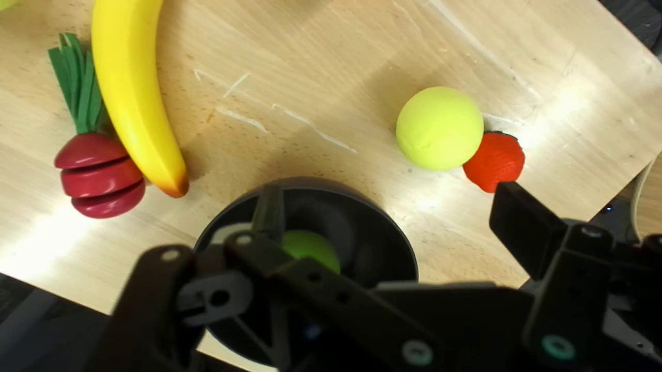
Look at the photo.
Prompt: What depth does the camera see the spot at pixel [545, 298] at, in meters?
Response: 0.08 meters

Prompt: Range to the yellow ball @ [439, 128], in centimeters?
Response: 25 centimeters

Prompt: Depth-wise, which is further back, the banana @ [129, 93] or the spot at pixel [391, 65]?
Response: The spot at pixel [391, 65]

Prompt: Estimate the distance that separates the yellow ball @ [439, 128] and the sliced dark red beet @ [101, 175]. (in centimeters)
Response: 24 centimeters

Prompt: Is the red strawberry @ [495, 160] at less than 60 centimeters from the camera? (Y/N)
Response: Y

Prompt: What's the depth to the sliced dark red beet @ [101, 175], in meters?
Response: 0.27 meters

